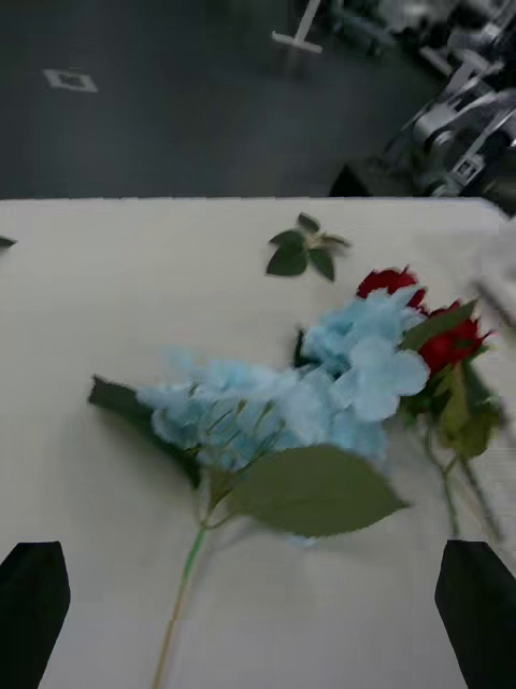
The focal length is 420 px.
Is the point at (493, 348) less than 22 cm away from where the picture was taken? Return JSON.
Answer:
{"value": false}
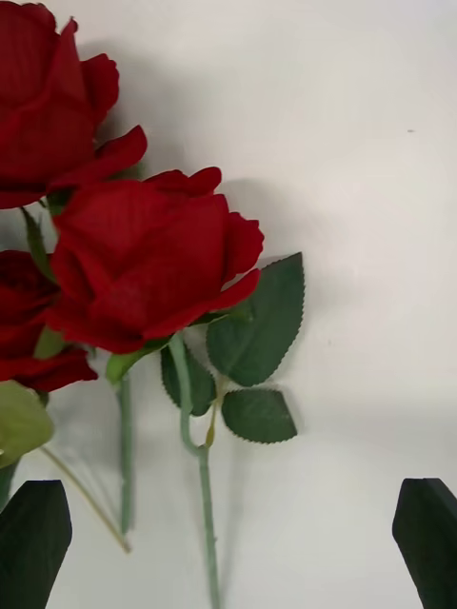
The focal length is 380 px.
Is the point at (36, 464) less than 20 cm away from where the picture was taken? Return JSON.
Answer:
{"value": false}
